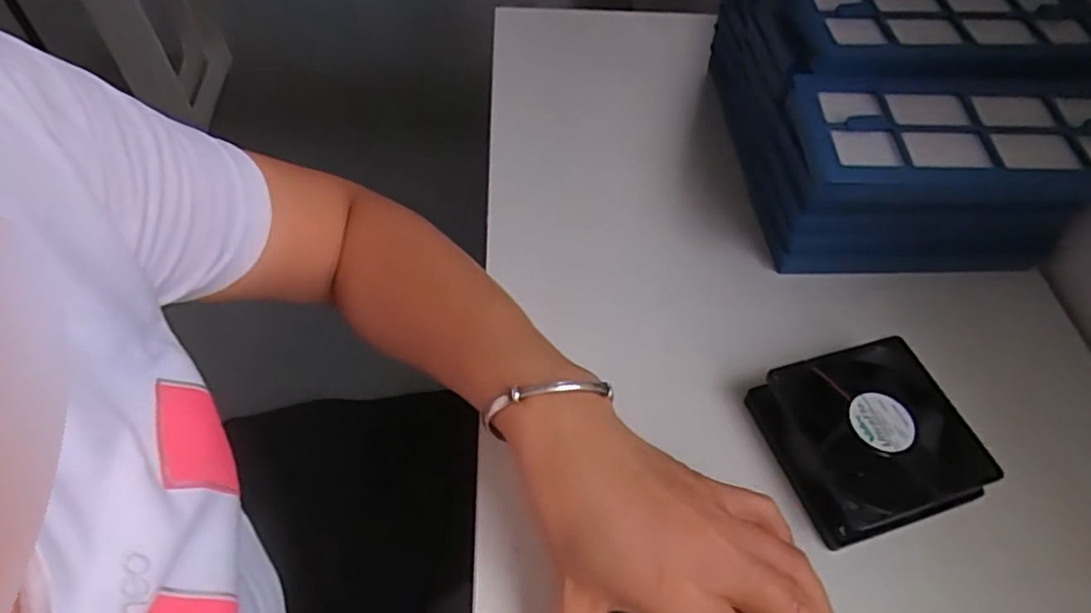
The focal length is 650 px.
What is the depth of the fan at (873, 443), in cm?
36.0
